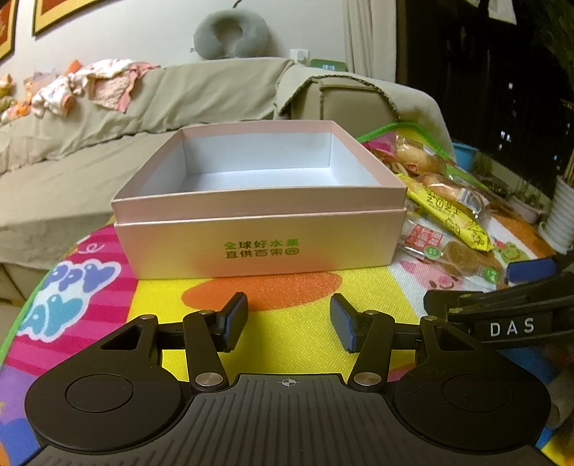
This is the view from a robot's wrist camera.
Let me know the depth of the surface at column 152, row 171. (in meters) 0.210
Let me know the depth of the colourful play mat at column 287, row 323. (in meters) 0.157
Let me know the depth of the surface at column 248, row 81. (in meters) 0.896
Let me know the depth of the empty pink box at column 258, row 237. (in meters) 0.167
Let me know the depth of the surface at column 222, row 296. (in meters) 0.173
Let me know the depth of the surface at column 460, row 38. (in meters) 1.537
